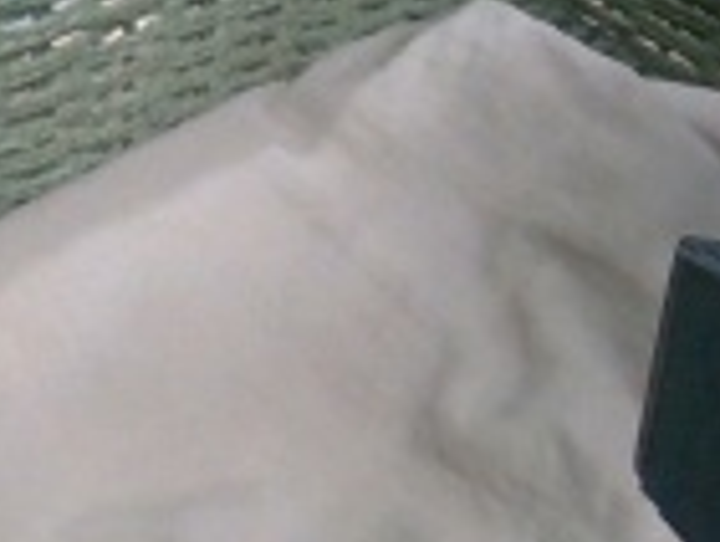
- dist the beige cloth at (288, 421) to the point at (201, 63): 10.0cm.
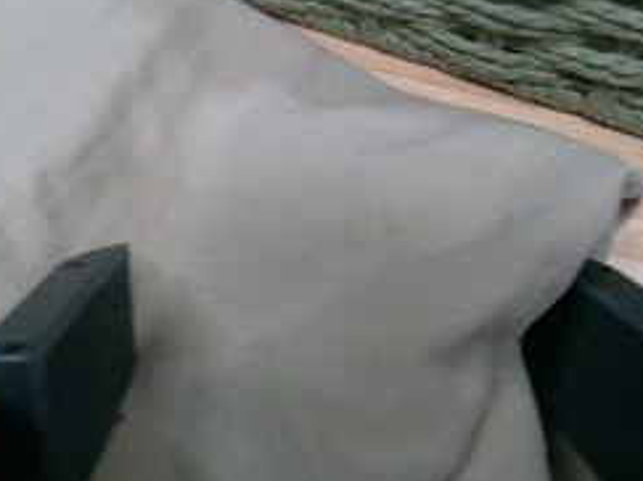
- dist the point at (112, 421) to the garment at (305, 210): 4.3cm.
